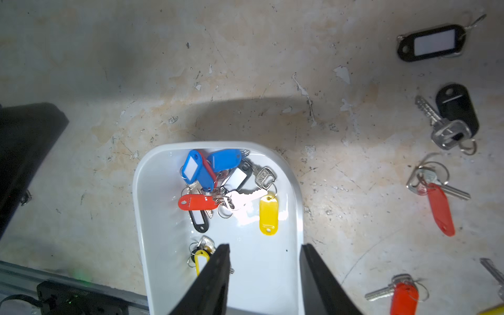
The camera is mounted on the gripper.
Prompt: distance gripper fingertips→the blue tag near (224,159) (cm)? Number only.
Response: 12.6

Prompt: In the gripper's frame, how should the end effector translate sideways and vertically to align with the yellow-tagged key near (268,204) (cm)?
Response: right by 1.2, down by 5.4

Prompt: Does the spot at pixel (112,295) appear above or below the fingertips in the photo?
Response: below

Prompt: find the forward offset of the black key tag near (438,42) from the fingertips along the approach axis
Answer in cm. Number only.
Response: 11.9

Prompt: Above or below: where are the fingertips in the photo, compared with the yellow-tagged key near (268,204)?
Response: below

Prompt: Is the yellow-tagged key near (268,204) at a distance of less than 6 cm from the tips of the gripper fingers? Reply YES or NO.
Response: NO

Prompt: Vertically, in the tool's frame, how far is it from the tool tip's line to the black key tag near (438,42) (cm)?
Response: up by 10.2

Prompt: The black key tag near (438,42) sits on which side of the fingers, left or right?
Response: right

